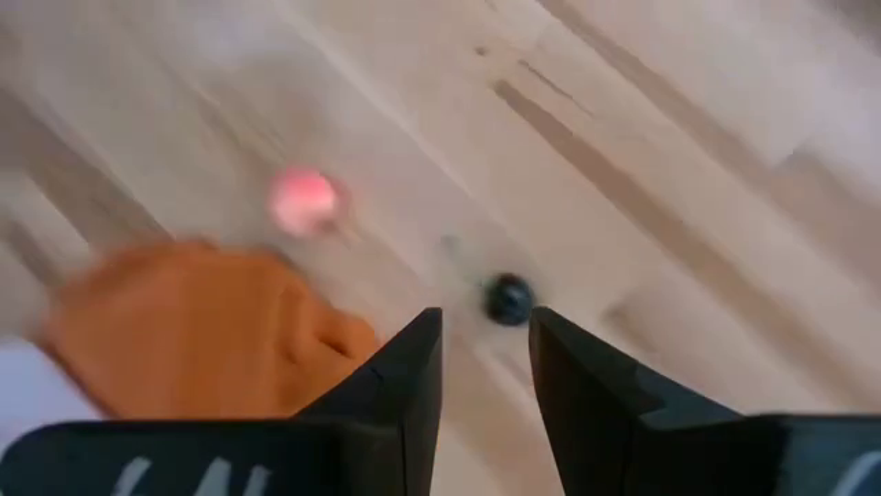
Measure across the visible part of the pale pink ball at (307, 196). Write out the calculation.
Actual size ≈ 3.1 cm
Opposite edges: (279, 225), (325, 178)
Size in the image = √((325 - 279)² + (225 - 178)²) = 66 px
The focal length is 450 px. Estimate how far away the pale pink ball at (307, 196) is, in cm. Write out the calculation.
Distance from the camera = focal length · actual size / size in the image = 450 · 3.1 / 66 = 21.1 cm
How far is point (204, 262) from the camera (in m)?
0.22
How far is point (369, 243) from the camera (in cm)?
22.9
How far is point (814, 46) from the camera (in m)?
0.18
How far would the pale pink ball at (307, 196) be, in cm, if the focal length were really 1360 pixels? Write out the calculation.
Distance from the camera = focal length · actual size / size in the image = 1360 · 3.1 / 66 = 63.9 cm
